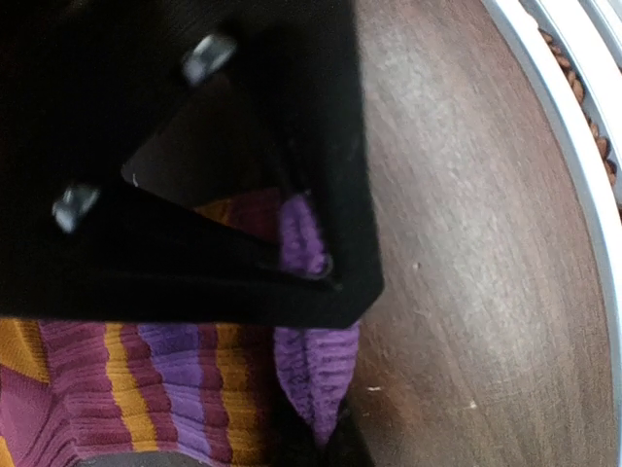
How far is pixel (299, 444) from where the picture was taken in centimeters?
Seen from the camera, pixel (299, 444) lies at a depth of 6.7 centimetres.
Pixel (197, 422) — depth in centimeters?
Looking through the camera, pixel (197, 422) is about 9.4 centimetres away.
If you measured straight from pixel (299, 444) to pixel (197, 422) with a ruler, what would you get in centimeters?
distance from pixel (299, 444) to pixel (197, 422) is roughly 4.7 centimetres
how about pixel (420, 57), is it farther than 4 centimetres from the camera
Yes.
